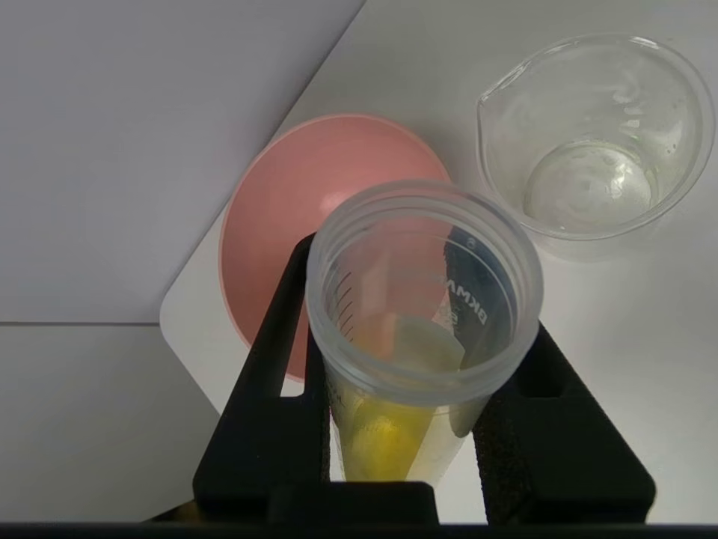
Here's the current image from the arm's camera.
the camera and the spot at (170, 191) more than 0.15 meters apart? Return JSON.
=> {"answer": true}
